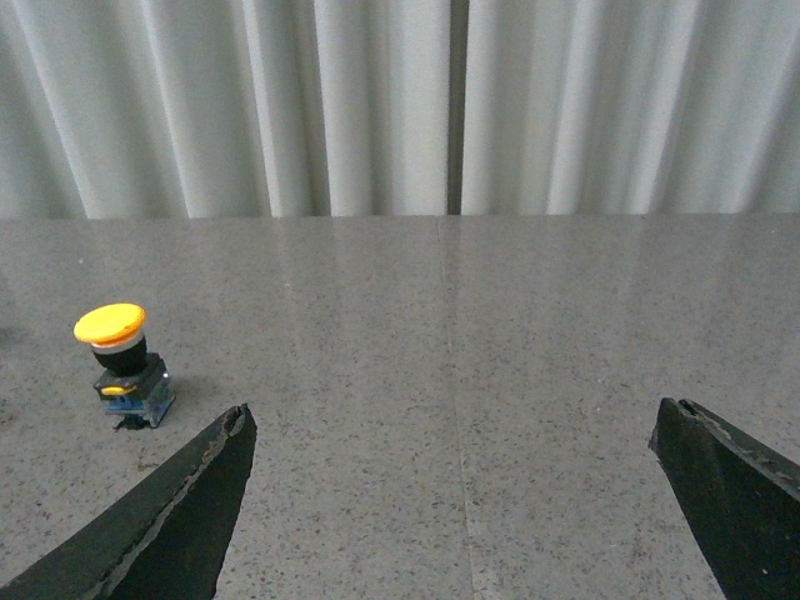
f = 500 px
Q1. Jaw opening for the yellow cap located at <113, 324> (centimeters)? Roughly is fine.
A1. Just about 4 centimeters.

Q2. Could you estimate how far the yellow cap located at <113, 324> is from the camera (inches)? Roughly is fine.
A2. 12 inches, roughly.

